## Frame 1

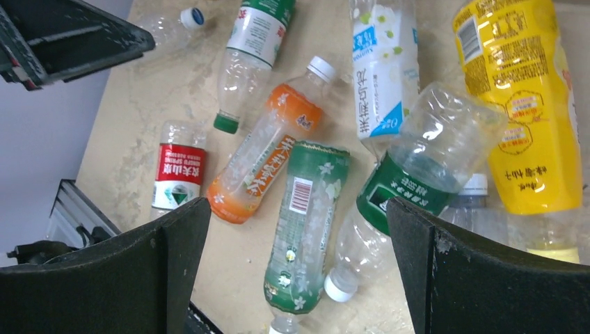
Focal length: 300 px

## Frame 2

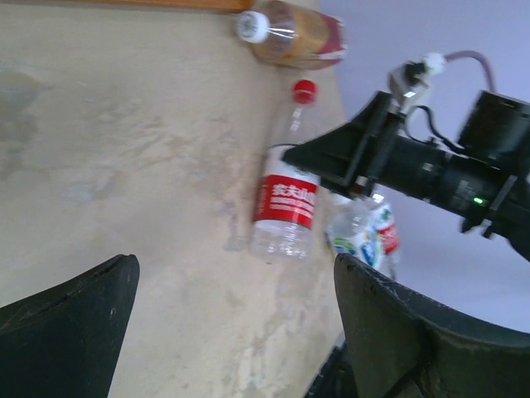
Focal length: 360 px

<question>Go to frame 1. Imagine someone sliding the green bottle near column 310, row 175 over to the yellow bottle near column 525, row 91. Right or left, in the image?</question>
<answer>Right</answer>
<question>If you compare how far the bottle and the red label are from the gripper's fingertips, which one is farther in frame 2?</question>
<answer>The bottle</answer>
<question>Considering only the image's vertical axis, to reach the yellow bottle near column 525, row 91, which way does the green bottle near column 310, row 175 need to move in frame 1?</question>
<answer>Up</answer>
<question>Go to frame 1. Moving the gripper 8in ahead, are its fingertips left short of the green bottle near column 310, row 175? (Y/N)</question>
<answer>N</answer>
